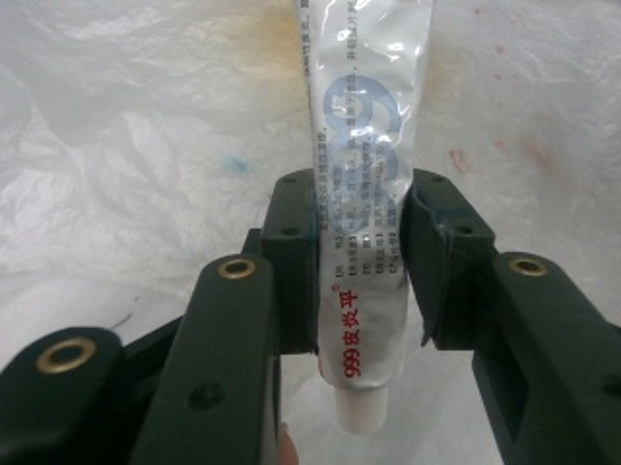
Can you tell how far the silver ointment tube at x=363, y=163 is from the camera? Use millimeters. Approximately 82 millimeters.
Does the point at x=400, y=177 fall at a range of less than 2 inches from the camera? No.
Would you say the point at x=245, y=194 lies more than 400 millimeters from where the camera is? No.
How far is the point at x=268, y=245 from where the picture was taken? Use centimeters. Approximately 8.1 centimeters.
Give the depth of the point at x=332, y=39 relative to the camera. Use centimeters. Approximately 7.7 centimeters.
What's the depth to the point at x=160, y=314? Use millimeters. Approximately 151 millimeters.
